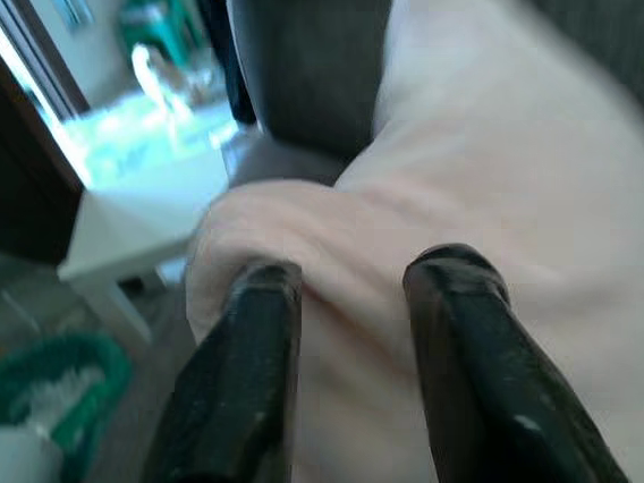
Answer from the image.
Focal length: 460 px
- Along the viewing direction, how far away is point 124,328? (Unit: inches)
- 36.9 in
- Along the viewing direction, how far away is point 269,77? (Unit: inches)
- 21.1 in
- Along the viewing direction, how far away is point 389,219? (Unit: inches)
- 4.8 in
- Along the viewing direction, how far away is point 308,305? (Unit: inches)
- 4.0 in
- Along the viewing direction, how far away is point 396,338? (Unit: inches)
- 3.9 in
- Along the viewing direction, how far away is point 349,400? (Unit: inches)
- 4.2 in
